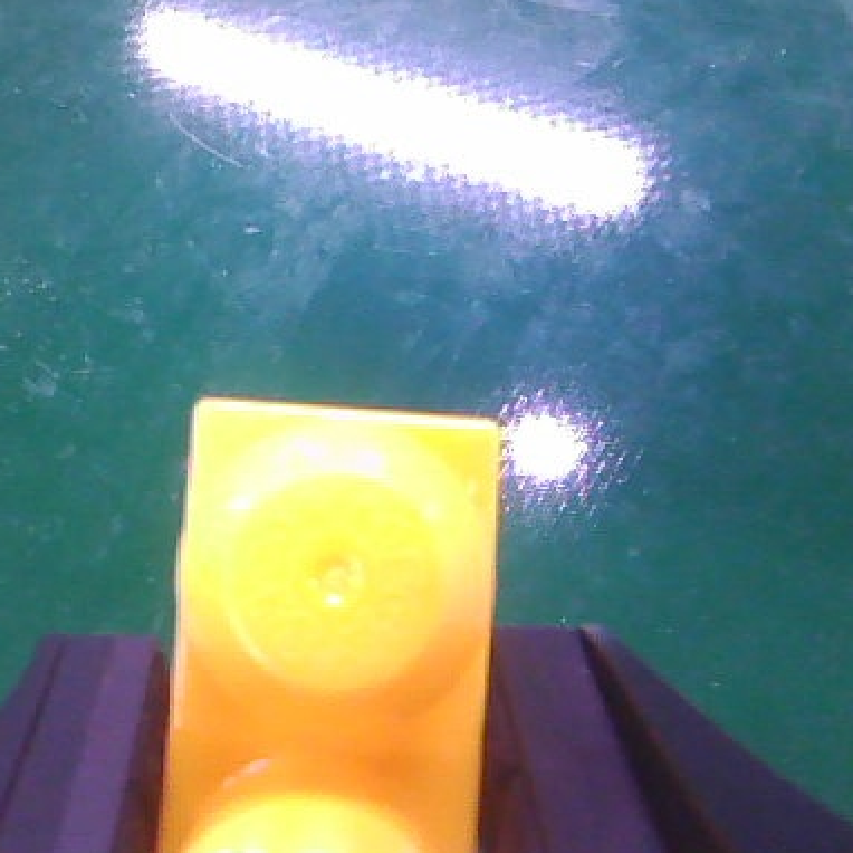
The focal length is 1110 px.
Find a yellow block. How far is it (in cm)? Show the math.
Location: (338, 523)
Edges: (173, 694), (481, 715)
Span in pixels = sqrt((481 - 173)**2 + (715 - 694)**2) = 309 px
True span ~ 2.9 cm
Distance from the camera = focal length * true span / span in pixels = 1110 * 2.9 / 309 = 10.4 cm
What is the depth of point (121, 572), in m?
0.28
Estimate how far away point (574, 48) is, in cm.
34.2
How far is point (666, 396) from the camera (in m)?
0.30
